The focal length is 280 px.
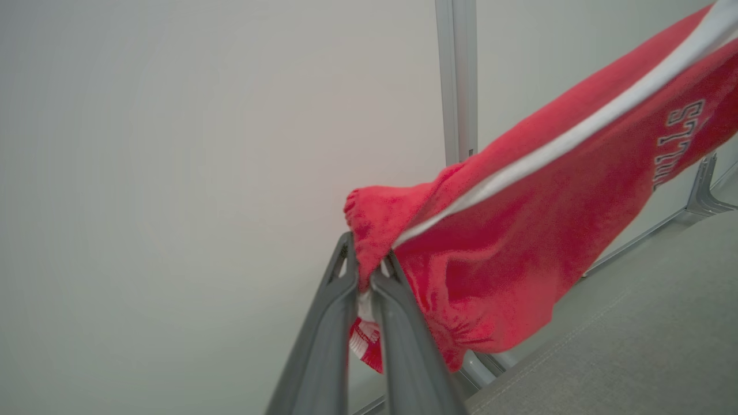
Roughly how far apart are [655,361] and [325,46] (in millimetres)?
458

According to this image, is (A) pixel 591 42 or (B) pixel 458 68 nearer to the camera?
(B) pixel 458 68

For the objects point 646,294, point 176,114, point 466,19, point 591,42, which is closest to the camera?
point 176,114

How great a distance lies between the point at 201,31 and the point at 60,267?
0.848 ft

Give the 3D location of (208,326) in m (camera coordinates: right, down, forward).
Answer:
(-0.195, 0.130, 0.340)

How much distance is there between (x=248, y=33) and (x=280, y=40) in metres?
0.031

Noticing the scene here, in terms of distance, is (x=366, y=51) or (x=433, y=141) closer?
(x=366, y=51)

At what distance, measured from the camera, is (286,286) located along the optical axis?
1.232 feet

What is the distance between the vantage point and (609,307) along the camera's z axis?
32.9cm

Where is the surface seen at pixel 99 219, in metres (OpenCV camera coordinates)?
(-0.254, 0.000, 0.257)

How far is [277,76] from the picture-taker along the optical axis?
0.296 m

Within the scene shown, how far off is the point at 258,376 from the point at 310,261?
0.608 feet

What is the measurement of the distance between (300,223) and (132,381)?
0.879 feet

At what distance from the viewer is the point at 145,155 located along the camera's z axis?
261 millimetres

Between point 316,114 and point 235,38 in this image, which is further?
point 316,114

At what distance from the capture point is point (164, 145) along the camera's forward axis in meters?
0.266

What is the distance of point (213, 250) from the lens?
1.041 ft

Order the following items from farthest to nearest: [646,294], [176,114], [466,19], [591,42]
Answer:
[591,42] > [466,19] > [646,294] > [176,114]

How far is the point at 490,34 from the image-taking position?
0.420 m

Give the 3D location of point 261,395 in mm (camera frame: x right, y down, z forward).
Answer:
(-159, 262, 415)

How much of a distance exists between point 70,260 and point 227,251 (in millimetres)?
139

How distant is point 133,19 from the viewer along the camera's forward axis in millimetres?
227

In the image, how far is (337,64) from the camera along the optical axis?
323 mm
